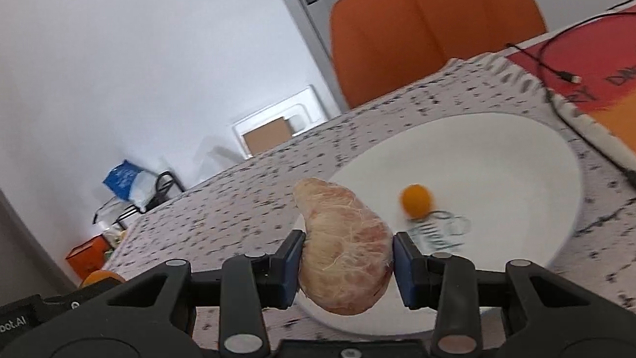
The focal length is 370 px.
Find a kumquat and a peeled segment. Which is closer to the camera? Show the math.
Kumquat: pixel (415, 196), depth ≈ 26.2 cm
Peeled segment: pixel (343, 253), depth ≈ 11.6 cm
Comparison: 11.6 < 26.2
Closer: peeled segment
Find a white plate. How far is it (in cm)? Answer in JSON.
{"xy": [526, 167], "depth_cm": 23.7}
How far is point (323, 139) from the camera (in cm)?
49.8
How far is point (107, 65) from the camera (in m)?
1.637
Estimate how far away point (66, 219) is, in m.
2.012
